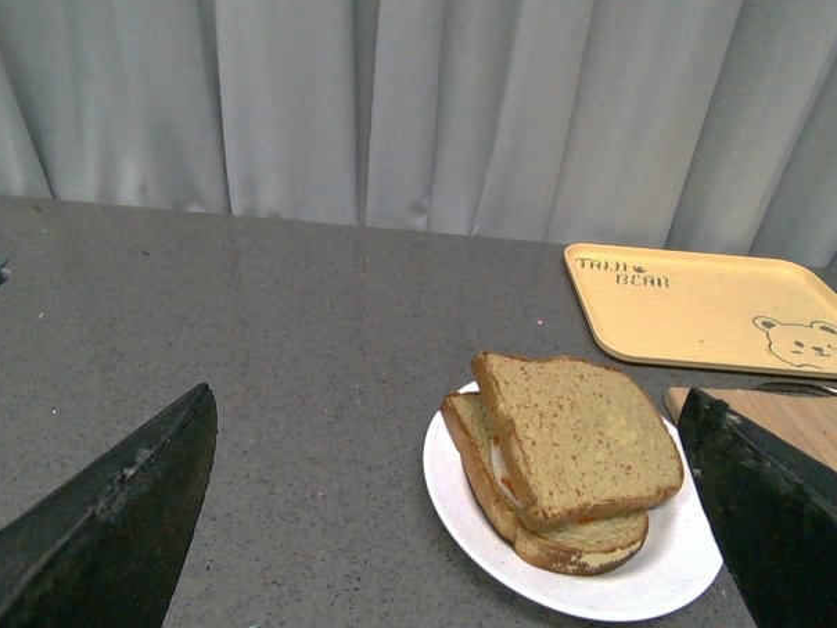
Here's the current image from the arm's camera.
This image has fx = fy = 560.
In the gripper's forward direction, the gap from the tips to the plate at pixel (x=653, y=573) measures 4.9 inches.
As shown by the wrist cam, the gripper reaches the plate at pixel (x=653, y=573) in aim by moving down.
I need to move sideways to line up with the plate at pixel (x=653, y=573), and the move is 5.8 inches right.
